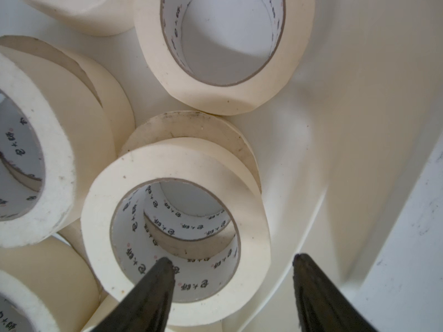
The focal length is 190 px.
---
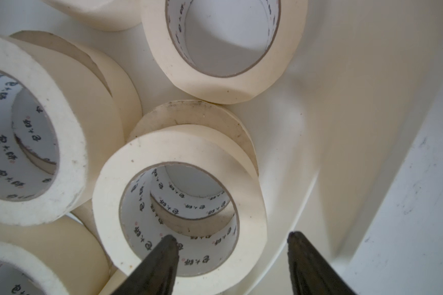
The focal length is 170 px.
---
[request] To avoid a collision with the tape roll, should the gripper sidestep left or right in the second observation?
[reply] right
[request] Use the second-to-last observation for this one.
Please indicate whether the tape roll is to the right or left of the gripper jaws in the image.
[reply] left
